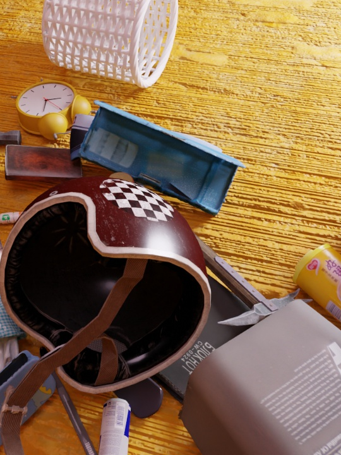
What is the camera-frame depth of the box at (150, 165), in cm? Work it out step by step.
Edges: (89, 127), (229, 187)
True size parallel to the image plane ≈ 22.0 cm
Size in pixels = √((229 − 89)² + (187 − 127)²) = 152 px
Focal length ≈ 580 px
Distance = focal length × true size / size in pixels = 580 × 22.0 / 152 = 83.9 cm
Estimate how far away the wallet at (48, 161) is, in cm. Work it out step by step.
Edges: (4, 161), (81, 166)
True size parallel to the image plane ≈ 12.5 cm
Size in pixels = √((81 − 4)² + (166 − 161)²) = 77 px
Distance = focal length × true size / size in pixels = 580 × 12.5 / 77 = 94.2 cm
